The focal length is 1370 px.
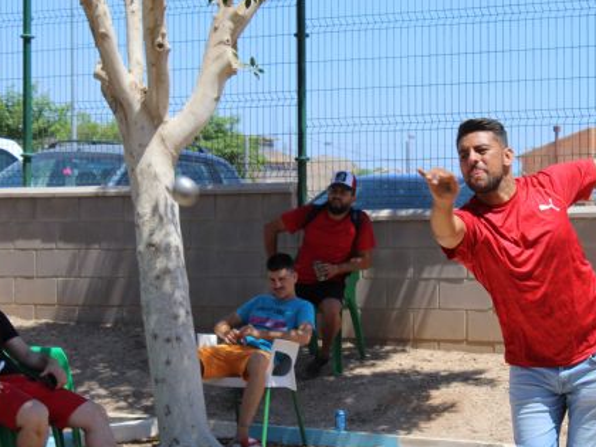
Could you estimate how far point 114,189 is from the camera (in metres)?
12.9

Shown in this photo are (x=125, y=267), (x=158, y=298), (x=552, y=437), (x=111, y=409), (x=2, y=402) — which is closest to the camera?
(x=552, y=437)

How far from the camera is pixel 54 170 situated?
13.7 metres

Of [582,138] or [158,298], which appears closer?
[158,298]

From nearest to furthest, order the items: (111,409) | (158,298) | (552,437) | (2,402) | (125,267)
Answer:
(552,437) → (2,402) → (158,298) → (111,409) → (125,267)

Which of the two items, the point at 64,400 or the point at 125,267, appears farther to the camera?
the point at 125,267

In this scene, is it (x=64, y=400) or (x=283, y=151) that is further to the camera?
(x=283, y=151)

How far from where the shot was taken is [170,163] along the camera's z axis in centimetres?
876

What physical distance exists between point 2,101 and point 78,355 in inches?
168

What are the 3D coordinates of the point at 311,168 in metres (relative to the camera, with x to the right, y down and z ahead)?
(0.12, -0.50, 12.34)

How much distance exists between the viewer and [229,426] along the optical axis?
9864mm

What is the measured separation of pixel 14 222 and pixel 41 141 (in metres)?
0.96

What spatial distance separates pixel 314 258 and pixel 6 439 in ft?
14.4

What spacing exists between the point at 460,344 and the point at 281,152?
240cm

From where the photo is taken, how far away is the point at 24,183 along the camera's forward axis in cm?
1352

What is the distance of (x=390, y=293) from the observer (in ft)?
39.2

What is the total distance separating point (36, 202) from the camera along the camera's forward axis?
1321 centimetres

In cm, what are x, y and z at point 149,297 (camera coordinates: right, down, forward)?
(-93, 46, 867)

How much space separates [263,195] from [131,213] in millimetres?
1308

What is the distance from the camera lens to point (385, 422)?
10.2 meters

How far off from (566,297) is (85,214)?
323 inches

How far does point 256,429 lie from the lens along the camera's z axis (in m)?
9.79

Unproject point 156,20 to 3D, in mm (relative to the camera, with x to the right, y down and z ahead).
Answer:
(-865, -1244, 8498)
